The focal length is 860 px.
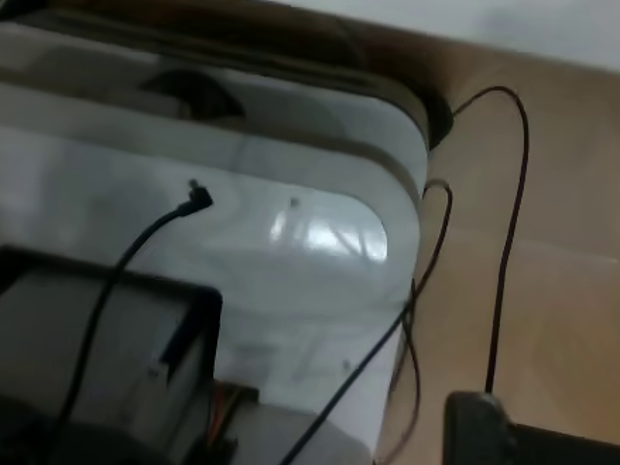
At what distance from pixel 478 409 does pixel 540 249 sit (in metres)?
0.935

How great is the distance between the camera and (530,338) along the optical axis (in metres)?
1.071

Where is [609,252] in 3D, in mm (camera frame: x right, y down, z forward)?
(352, 23, 1008)

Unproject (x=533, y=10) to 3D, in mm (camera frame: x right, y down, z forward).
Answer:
(93, -93, 358)

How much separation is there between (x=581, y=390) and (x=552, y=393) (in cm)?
3.5

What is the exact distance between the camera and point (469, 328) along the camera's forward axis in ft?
3.540

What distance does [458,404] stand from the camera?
0.387 ft

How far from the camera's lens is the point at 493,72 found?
91.2 centimetres

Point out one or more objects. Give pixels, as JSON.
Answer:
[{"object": "white stand", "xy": [139, 175]}]

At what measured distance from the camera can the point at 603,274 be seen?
102.2 centimetres

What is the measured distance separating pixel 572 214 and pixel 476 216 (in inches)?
4.30

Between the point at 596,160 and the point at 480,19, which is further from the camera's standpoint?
the point at 596,160

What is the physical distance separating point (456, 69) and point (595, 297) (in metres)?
0.348

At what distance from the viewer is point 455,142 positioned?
96.5cm

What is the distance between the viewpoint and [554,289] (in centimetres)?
103.8

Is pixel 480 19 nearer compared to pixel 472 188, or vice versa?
pixel 480 19

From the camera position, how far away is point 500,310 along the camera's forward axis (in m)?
1.060

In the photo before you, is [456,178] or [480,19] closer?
[480,19]
